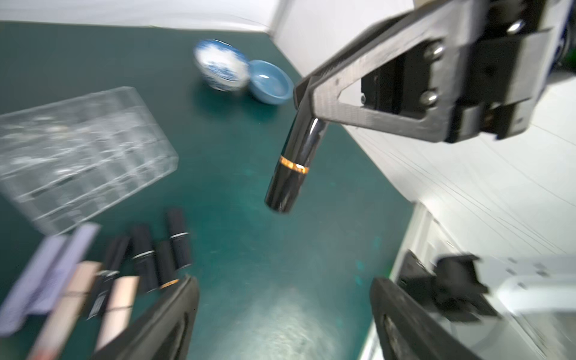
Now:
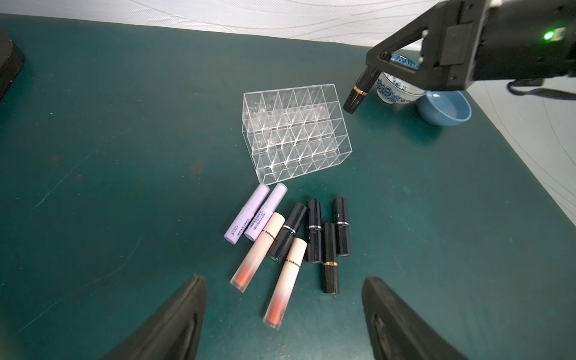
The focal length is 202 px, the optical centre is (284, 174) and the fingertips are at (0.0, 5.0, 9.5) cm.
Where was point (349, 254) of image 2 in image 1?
[192, 262]
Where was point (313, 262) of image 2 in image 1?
[149, 291]
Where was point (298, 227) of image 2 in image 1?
[121, 264]
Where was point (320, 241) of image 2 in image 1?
[151, 266]
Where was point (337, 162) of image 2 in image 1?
[169, 168]
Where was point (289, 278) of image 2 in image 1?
[112, 327]
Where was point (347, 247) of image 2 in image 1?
[187, 257]
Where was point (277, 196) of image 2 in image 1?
[80, 241]
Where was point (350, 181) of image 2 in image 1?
[187, 185]
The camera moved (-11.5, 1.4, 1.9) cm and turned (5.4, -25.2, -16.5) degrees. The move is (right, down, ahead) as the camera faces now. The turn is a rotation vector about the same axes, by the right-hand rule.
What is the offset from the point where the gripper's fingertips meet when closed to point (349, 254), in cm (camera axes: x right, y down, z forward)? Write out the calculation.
Match in image 1: (192, 262)
Lens distortion: small
With the camera's turn undone = (192, 262) rotated by (-5.4, 25.2, 16.5) degrees = (262, 258)
Parallax in x = 262 - 349 = -87 px
Pixels from centre = 262 - 284 = -22 px
Depth = (focal length * move right - pixels from centre * move ahead) / parallax = (202 * (-11.5) - (-22) * 1.9) / (-87) = (-2323 - (-41.8)) / (-87) = -2281.2 / (-87) = 26.2 cm
Right of the camera ~ 8.4 cm
Down from the camera ~ 9.8 cm
From the fingertips = (right, down, depth) - fingertips = (8.4, 9.8, 26.2) - (0.0, 5.0, 9.5) = (8.4, 4.8, 16.7) cm
Would the fingertips close on that exact spot? no
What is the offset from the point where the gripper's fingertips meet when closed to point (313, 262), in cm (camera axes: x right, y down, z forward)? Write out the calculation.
Match in image 1: (149, 291)
Lens distortion: small
With the camera's turn undone = (149, 291) rotated by (-5.4, 25.2, 16.5) degrees = (225, 266)
Parallax in x = 225 - 313 = -88 px
Pixels from centre = 225 - 284 = -59 px
Depth = (focal length * move right - pixels from centre * move ahead) / parallax = (202 * (-11.5) - (-59) * 1.9) / (-88) = (-2323 - (-112.1)) / (-88) = -2210.9 / (-88) = 25.1 cm
Right of the camera ~ 3.6 cm
Down from the camera ~ 10.3 cm
From the fingertips = (right, down, depth) - fingertips = (3.6, 10.3, 25.1) - (0.0, 5.0, 9.5) = (3.6, 5.3, 15.6) cm
Would the fingertips close on that exact spot? no
